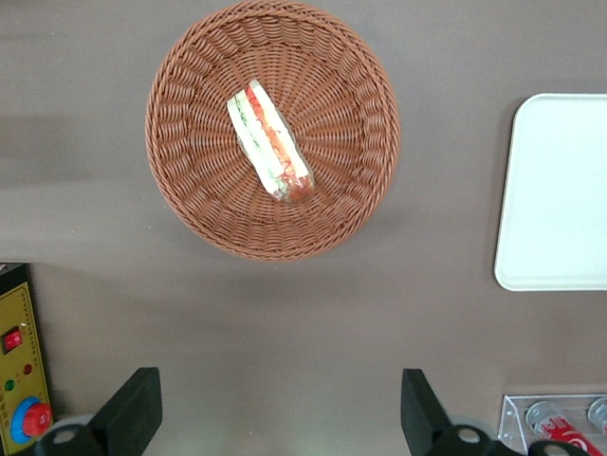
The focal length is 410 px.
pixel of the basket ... (x=186, y=186)
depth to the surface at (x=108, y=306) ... 23.0 in
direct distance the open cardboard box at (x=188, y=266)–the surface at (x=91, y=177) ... not in frame
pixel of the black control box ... (x=11, y=354)
